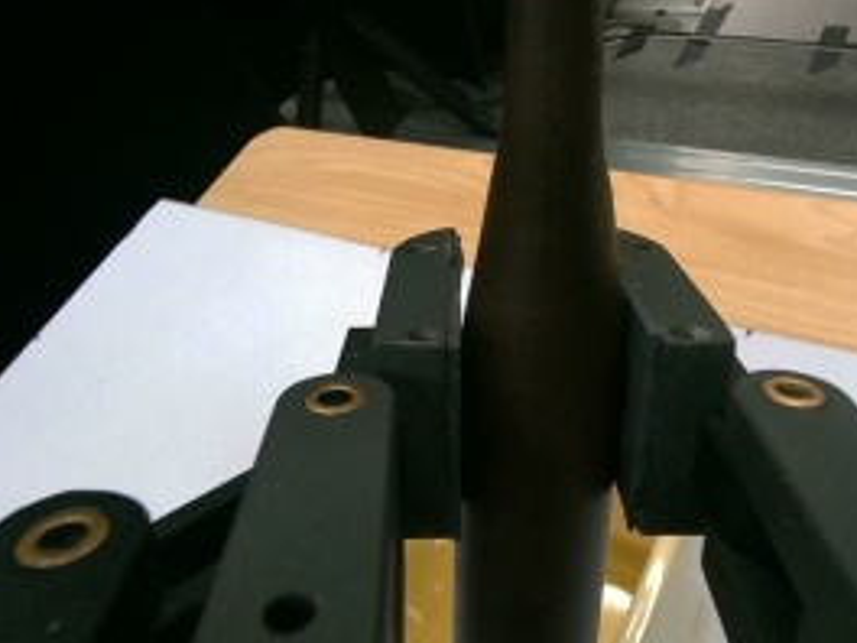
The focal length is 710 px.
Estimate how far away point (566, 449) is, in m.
0.08
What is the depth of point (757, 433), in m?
0.07
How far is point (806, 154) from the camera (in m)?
1.27
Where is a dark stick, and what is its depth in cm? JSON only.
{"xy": [543, 326], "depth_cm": 8.1}
